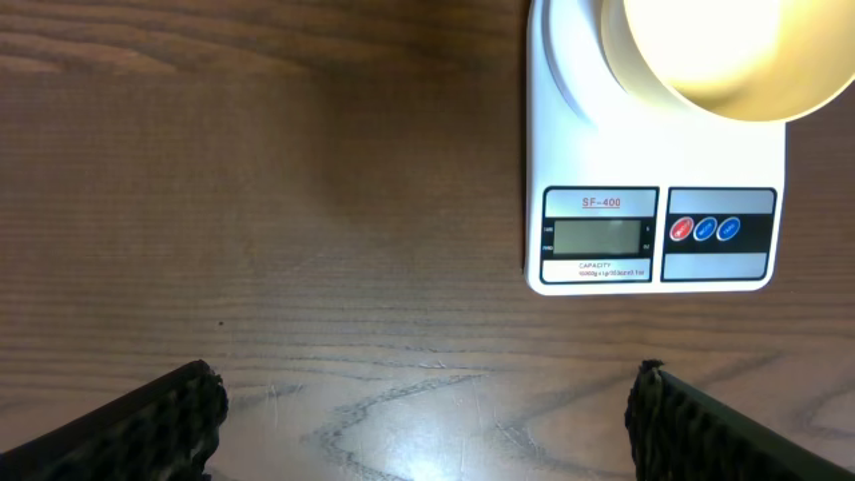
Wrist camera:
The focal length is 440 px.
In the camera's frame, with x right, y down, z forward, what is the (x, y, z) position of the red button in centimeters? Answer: (14.5, -0.7, 24.9)
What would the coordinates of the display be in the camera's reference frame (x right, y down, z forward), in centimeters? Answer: (9.8, -0.3, 24.5)
